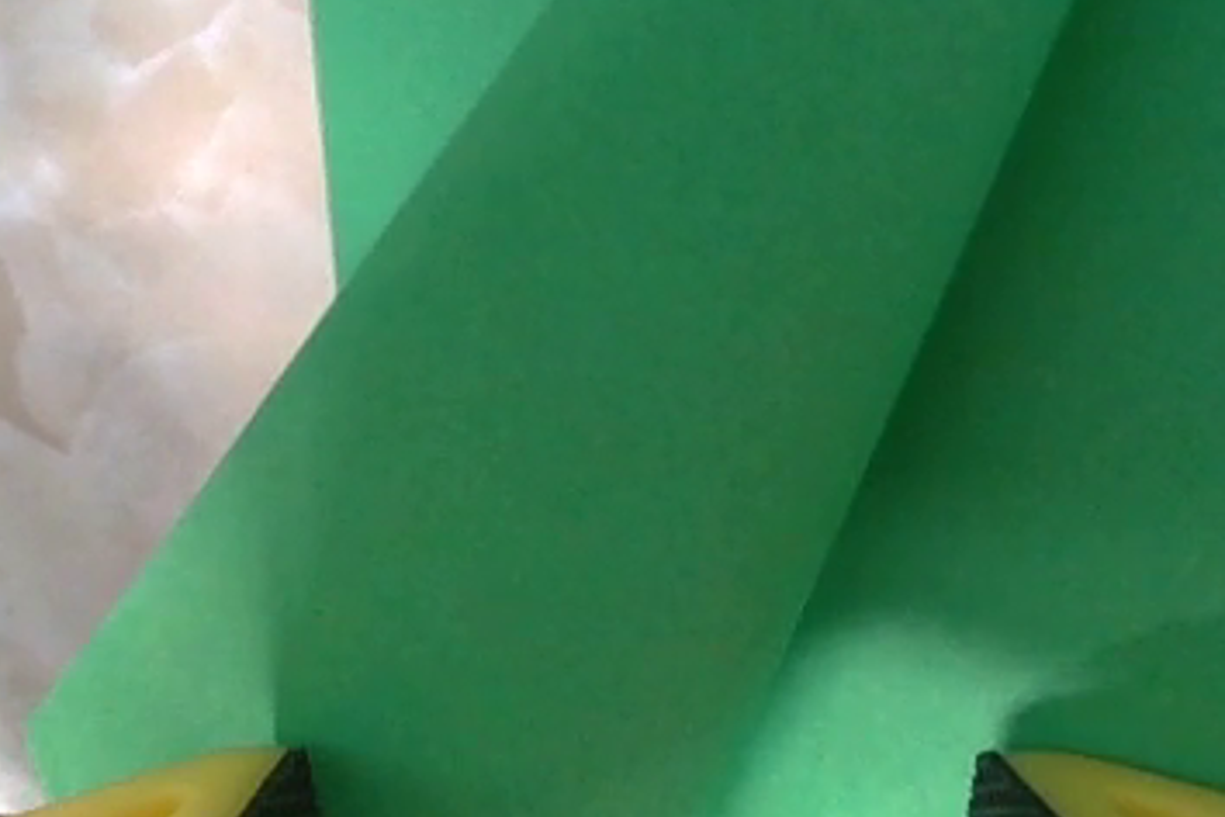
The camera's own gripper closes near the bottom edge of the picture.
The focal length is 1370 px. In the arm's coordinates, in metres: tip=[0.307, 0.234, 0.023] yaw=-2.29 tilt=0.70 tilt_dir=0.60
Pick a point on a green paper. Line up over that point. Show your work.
Green paper: at (531, 507)
Where the gripper would land: (680, 791)
Offset right in the picture: about -0.007 m
Offset up in the picture: about 0.023 m
Picture right, in the arm's axes = (cos(yaw), sin(yaw)) = (cos(-2.29), sin(-2.29)) = (-0.659, -0.752)
Picture up, in the arm's axes = (-sin(yaw), cos(yaw)) = (0.752, -0.659)
Move = offset right * picture right + offset up * picture up = -0.007 * (-0.659, -0.752) + 0.023 * (0.752, -0.659) = (0.022, -0.010) m
New position = tip + move = (0.307, 0.234) + (0.022, -0.010) = (0.329, 0.224) m
Length of the move = sqrt(0.022^2 + (-0.010)^2) = 0.024 m
Lined up to begin with (within 0.02 m)? 0.024 >= 0.02, so no
